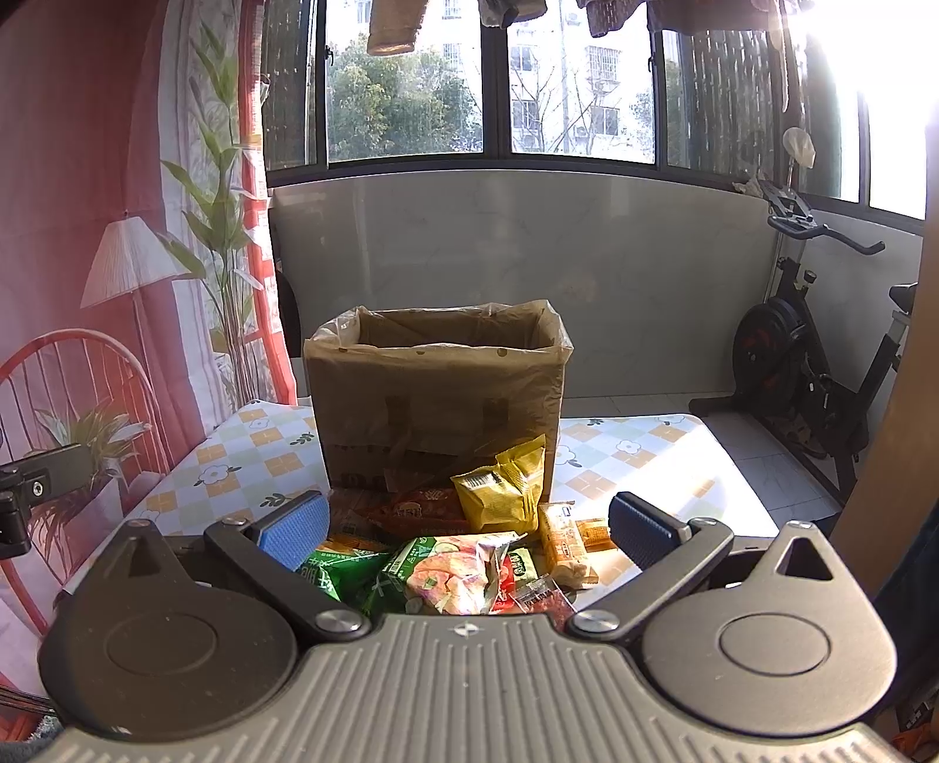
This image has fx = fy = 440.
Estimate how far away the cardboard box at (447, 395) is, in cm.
51.6
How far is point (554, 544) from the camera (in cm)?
45.8
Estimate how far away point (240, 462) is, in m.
0.66
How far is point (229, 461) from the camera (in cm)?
66.0
